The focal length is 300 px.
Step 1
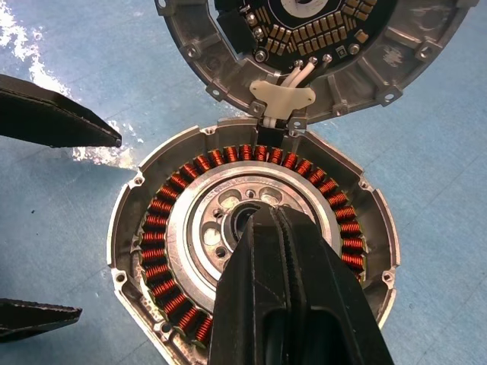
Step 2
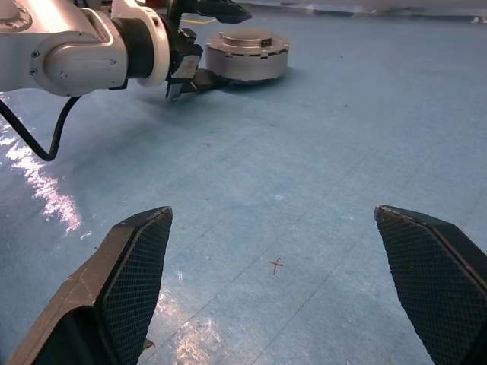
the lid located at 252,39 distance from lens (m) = 0.33
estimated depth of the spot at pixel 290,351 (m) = 0.13
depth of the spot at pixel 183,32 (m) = 0.28
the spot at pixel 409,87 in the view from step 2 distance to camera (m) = 0.30
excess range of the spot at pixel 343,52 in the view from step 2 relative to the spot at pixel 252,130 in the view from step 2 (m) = 0.14
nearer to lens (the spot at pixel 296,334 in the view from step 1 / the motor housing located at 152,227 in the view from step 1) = spot at pixel 296,334 in the view from step 1
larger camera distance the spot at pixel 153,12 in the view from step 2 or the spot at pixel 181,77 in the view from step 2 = spot at pixel 181,77 in the view from step 2
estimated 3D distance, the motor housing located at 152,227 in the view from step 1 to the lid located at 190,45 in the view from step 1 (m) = 0.07
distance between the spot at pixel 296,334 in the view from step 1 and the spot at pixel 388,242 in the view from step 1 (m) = 0.06
